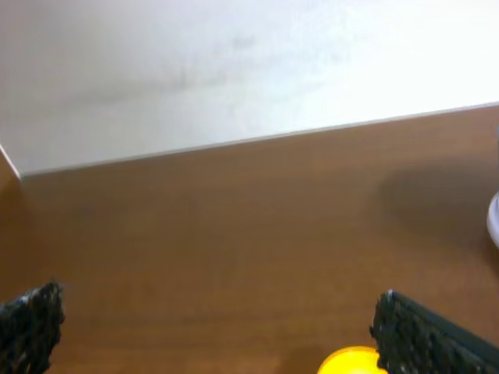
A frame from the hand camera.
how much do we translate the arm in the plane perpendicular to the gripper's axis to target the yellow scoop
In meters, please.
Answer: 0.084 metres right; 0.122 metres down
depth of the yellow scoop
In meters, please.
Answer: 0.215 metres
